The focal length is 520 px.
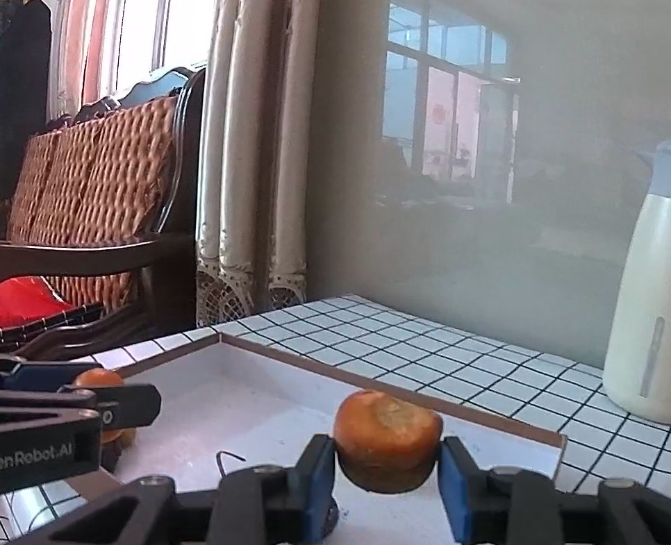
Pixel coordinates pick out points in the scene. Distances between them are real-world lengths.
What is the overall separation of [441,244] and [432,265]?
0.03 meters

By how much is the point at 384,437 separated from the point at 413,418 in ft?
0.04

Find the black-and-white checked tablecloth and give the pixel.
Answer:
[644,473]

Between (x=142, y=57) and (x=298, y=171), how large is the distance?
1159mm

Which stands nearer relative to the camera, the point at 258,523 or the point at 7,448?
the point at 258,523

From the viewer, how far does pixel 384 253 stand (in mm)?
800

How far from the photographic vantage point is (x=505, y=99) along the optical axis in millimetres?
632

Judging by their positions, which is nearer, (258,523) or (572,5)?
(258,523)

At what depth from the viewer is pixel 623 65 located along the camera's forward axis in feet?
1.68

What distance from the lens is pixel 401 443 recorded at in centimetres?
13.5

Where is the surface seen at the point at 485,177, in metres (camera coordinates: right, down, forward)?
(0.198, -0.130, 0.665)

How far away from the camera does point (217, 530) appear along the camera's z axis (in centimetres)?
7.1

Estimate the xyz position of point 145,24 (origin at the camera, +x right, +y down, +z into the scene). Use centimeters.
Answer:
(-67.8, -87.8, 158.9)

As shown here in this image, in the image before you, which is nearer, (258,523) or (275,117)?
(258,523)

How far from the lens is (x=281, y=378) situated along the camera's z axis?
456mm

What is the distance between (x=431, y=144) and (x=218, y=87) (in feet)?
1.20

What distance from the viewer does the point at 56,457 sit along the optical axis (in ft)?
0.43

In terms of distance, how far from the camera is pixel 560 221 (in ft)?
1.96
